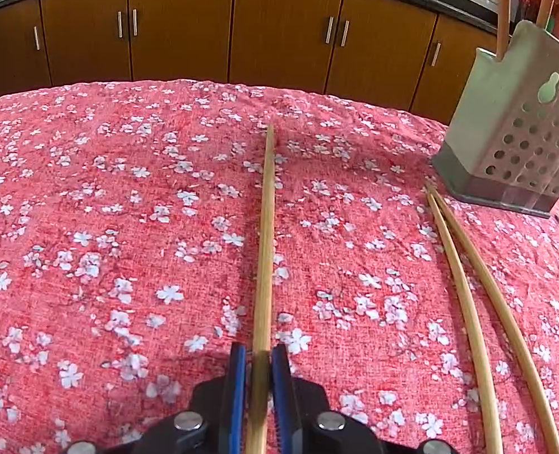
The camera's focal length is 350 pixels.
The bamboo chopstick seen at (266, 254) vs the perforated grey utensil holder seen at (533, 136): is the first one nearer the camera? Yes.
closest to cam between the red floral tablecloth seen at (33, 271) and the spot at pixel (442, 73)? The red floral tablecloth seen at (33, 271).
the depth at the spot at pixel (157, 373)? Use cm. About 11.4 cm.
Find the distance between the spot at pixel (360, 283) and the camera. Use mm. About 160 mm.
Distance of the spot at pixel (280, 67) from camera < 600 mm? No.
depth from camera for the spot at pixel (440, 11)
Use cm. About 103.7 cm.
